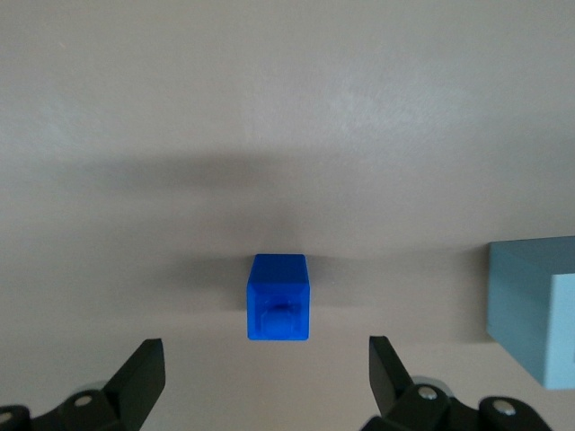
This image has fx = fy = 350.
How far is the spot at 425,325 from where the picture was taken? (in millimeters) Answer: about 327 mm
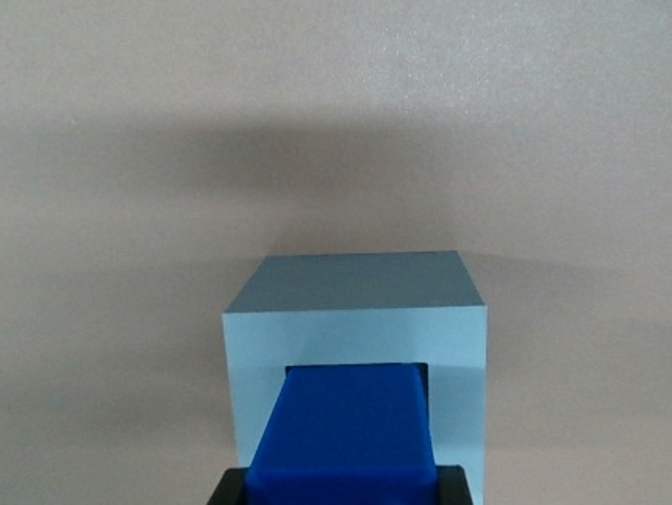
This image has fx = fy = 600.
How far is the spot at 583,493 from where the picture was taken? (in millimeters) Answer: about 302 mm
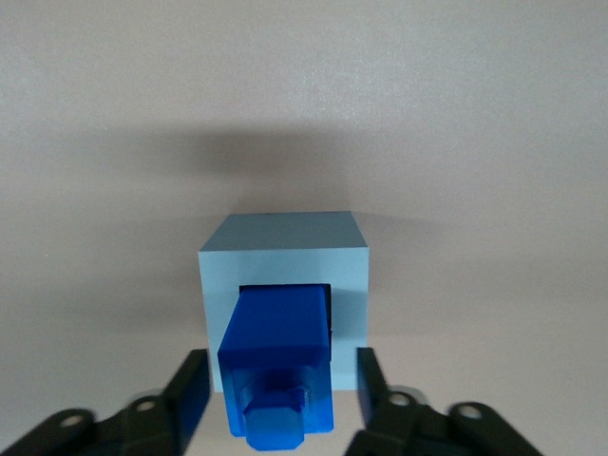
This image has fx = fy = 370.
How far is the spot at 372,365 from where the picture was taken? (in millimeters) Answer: about 128 mm
